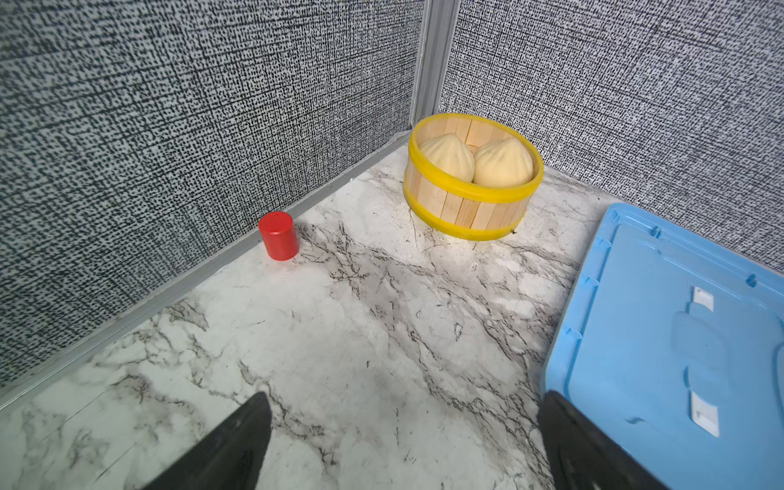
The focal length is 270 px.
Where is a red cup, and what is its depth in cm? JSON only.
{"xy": [276, 223], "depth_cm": 25.0}
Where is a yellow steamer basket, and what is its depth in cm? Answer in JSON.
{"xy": [469, 211], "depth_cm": 29.6}
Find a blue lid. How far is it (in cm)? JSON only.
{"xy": [665, 358], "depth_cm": 25.1}
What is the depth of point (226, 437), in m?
0.072
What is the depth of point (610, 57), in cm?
38.3
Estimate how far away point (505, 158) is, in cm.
31.3
